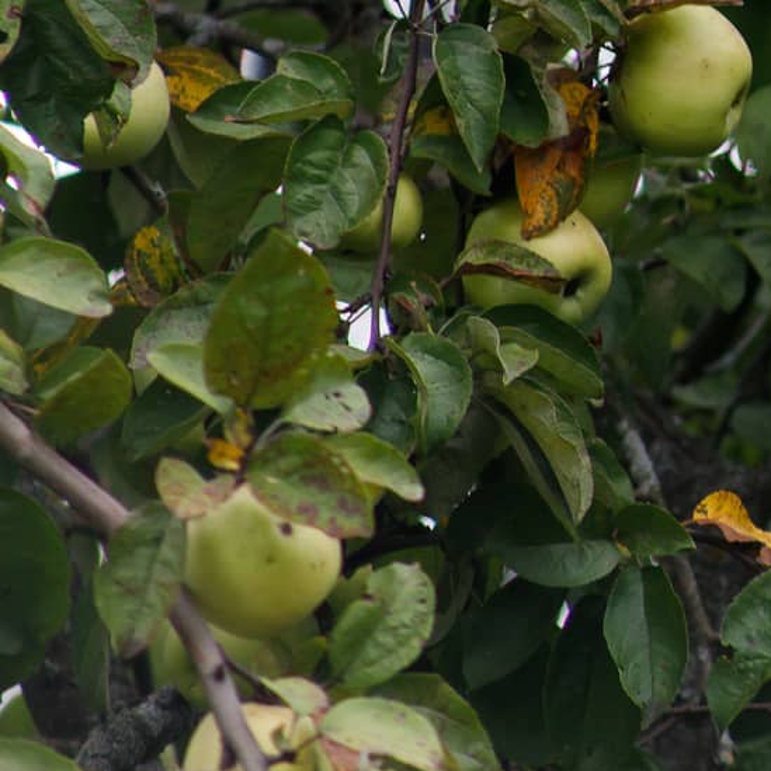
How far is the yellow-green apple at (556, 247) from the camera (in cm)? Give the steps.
Endpoints: (466, 247), (613, 275)
Real size ≈ 6.5 cm
Apparent size = √((613 − 466)² + (275 − 247)²) = 150 px
Focal length ≈ 14220 px
Depth = focal length × real size ÷ apparent size = 14220 × 6.5 ÷ 150 = 616.2 cm
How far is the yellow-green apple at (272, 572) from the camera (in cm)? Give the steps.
Endpoints: (187, 523), (324, 602)
Real size ≈ 6.6 cm
Apparent size = √((324 − 187)² + (602 − 523)²) = 158 px
Depth = focal length × real size ÷ apparent size = 14220 × 6.6 ÷ 158 = 594.0 cm
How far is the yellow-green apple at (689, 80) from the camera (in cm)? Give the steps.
Endpoints: (681, 4), (680, 157)
Real size ≈ 6.6 cm
Apparent size = √((681 − 680)² + (157 − 4)²) = 153 px
Depth = focal length × real size ÷ apparent size = 14220 × 6.6 ÷ 153 = 613.4 cm
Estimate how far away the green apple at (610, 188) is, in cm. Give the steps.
Endpoints: (621, 155), (600, 230)
Real size ≈ 3.4 cm
Apparent size = √((621 − 600)² + (230 − 155)²) = 78 px
Depth = focal length × real size ÷ apparent size = 14220 × 3.4 ÷ 78 = 619.8 cm
